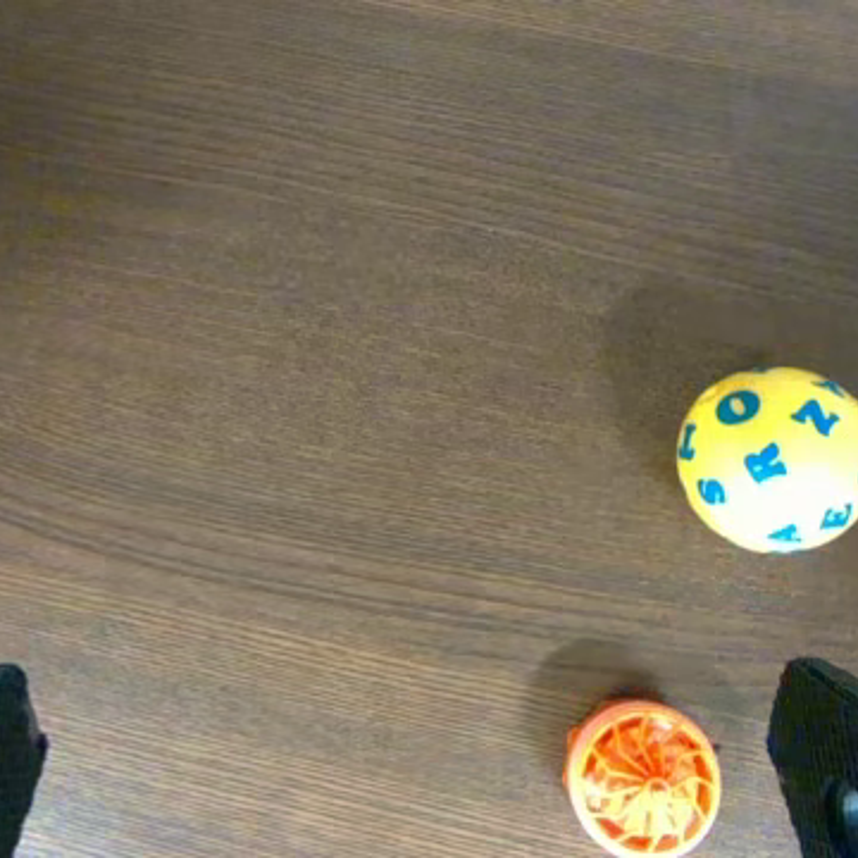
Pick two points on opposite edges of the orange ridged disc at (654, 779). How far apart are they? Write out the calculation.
Real size ~ 5.2 cm
Opposite edges: (566, 779), (718, 779)
Size in the image = 718 - 566 = 152 px
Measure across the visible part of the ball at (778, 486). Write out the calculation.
Real size ~ 6.2 cm
Opposite edges: (778, 368), (778, 551)
Size in the image = 551 - 368 = 183 px
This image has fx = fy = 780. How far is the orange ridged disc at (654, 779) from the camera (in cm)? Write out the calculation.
Depth = focal length * real size / size in the image = 780 * 5.2 / 152 = 26.7 cm
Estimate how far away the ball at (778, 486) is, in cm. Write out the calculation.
Depth = focal length * real size / size in the image = 780 * 6.2 / 183 = 26.4 cm
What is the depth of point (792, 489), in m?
0.248
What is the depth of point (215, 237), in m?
0.337
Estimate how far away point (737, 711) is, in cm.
29.3
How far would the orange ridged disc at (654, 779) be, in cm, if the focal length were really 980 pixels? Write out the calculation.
Depth = focal length * real size / size in the image = 980 * 5.2 / 152 = 33.5 cm
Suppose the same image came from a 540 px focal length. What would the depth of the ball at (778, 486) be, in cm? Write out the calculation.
Depth = focal length * real size / size in the image = 540 * 6.2 / 183 = 18.3 cm
